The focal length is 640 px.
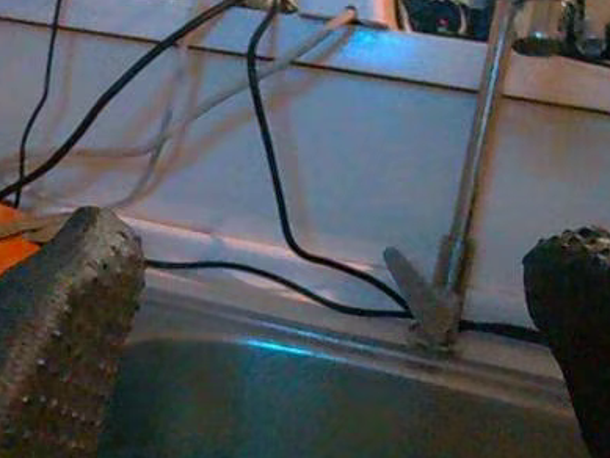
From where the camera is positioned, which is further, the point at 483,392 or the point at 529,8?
the point at 483,392

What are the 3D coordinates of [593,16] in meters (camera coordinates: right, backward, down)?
(0.118, -0.255, -0.087)

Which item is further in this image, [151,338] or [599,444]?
[151,338]

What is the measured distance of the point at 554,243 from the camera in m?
0.097

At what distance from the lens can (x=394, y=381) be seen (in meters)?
0.456

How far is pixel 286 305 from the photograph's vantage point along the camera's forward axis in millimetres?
530

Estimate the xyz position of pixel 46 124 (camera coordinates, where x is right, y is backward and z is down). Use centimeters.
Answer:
(-23.0, -55.6, -9.3)

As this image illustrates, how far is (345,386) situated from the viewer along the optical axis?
0.463 m

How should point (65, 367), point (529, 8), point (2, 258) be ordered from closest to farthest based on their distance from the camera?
point (65, 367)
point (529, 8)
point (2, 258)

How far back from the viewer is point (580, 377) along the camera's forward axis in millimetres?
89

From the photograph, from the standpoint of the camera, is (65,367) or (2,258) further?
(2,258)

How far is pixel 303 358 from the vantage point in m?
0.465

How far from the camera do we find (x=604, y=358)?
83 millimetres

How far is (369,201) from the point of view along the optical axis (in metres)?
0.514

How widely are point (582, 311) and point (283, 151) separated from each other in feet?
1.441

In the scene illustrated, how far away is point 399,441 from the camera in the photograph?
46.1 cm

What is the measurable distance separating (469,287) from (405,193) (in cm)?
10.0

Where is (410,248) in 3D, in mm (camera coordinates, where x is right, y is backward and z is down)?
(85, -518, 15)

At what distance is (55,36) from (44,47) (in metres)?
0.017

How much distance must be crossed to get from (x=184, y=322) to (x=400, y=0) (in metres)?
0.302

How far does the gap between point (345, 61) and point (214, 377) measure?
0.256 meters

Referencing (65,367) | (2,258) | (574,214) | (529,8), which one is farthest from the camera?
(574,214)

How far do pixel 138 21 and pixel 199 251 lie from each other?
0.202 m
